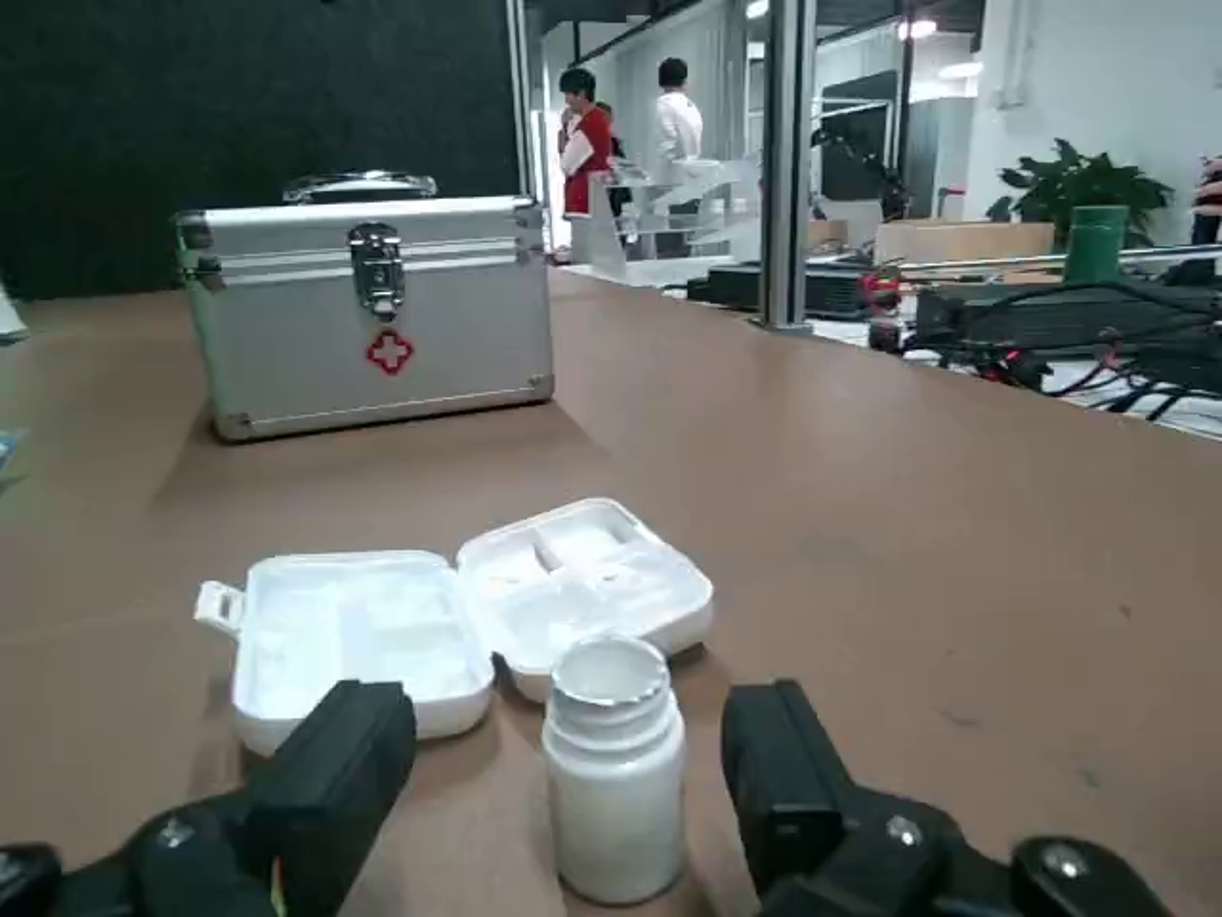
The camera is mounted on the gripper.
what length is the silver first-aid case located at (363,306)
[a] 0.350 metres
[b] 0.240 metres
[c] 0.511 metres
b
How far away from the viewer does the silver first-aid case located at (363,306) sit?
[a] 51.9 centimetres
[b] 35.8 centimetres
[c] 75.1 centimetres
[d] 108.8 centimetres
a
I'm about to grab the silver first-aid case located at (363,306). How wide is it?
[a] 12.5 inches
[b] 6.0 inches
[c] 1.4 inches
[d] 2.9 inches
b
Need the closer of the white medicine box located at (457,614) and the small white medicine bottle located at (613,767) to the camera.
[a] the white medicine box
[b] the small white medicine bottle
b
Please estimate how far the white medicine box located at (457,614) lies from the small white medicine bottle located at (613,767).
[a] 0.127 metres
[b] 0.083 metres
a
